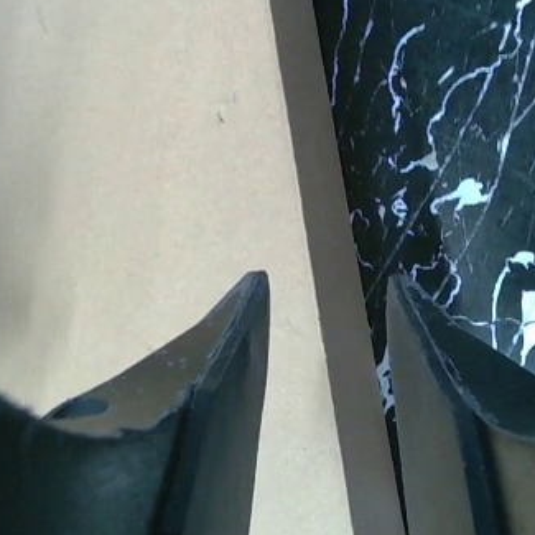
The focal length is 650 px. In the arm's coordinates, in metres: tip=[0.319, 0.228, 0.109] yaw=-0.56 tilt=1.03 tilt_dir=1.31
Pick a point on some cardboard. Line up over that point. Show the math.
Cardboard: pixel (88, 135)
Where the gripper would land: (446, 278)
Offset right in the picture ≈ -0.106 m
Offset up in the picture ≈ 0.050 m
Picture right, in the arm's axes = (cos(yaw), sin(yaw)) = (cos(-0.56), sin(-0.56)) = (0.847, -0.531)
Picture up, in the arm's axes = (-sin(yaw), cos(yaw)) = (0.531, 0.847)
Move = offset right * picture right + offset up * picture up = -0.106 * (0.847, -0.531) + 0.050 * (0.531, 0.847) = (-0.063, 0.099) m
New position = tip + move = (0.319, 0.228) + (-0.063, 0.099) = (0.256, 0.327) m
Length of the move = sqrt((-0.063)^2 + 0.099^2) = 0.117 m
Already lined up (within 0.02 m)? 0.117 >= 0.02, so no
